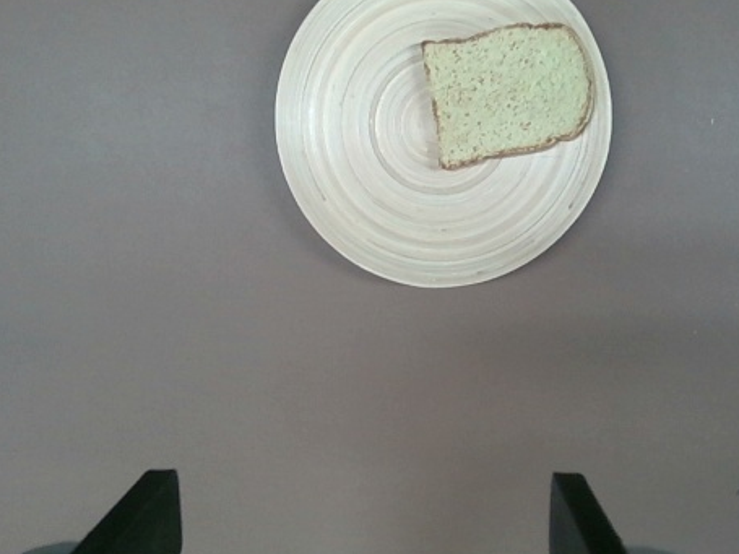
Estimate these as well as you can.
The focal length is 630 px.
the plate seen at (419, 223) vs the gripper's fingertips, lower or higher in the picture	higher
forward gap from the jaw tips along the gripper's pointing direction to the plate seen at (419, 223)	442 mm
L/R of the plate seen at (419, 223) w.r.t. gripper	right
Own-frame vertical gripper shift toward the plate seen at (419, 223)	up
